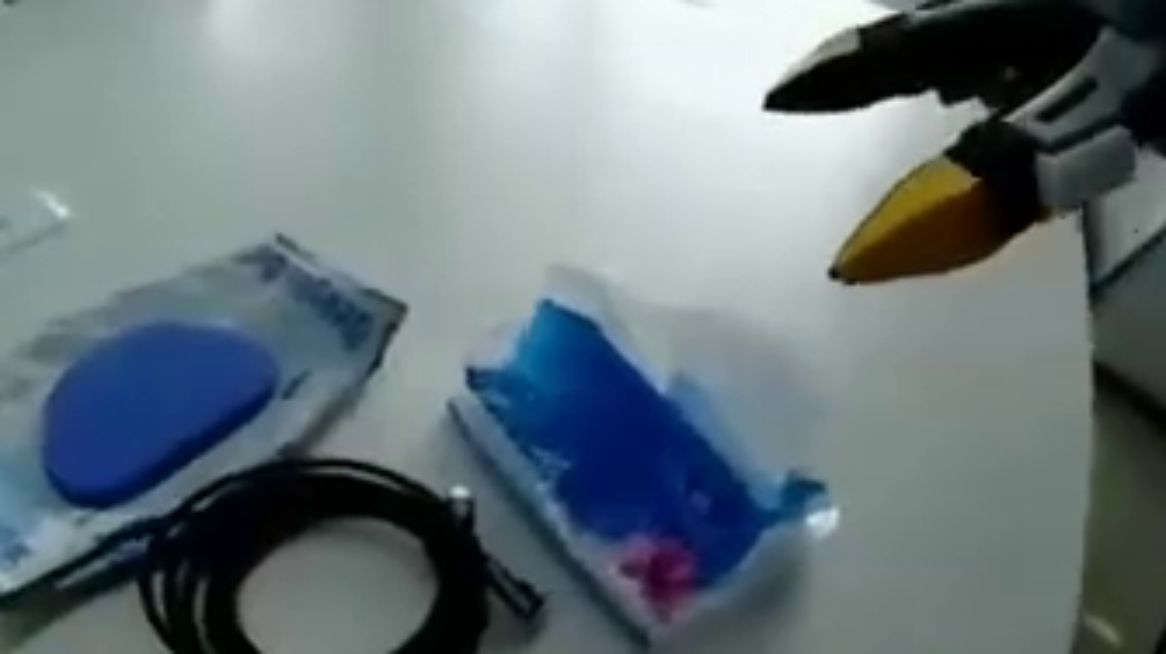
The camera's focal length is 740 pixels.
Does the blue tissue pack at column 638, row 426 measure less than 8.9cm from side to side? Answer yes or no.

no

